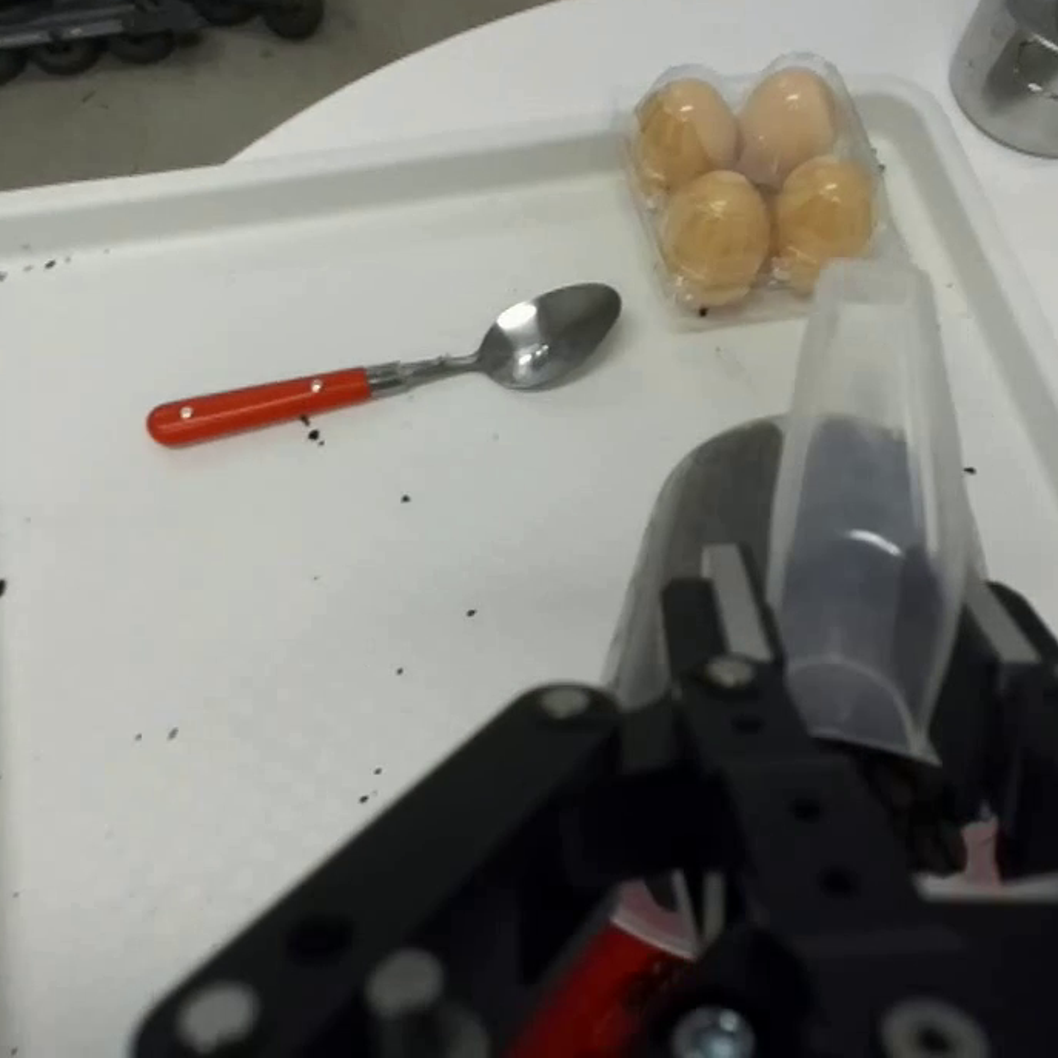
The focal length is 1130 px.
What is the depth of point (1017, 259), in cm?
49.7
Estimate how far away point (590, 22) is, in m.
0.56
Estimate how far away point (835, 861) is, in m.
0.09
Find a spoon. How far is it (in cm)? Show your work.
Position in the image: (282, 402)
Opposite edges: (186, 446), (618, 319)
Size in the image = sqrt((618 - 186)^2 + (446 - 319)^2) = 450 px
True size: about 17.9 cm
Distance from the camera = focal length * true size / size in the image = 1130 * 17.9 / 450 = 44.9 cm
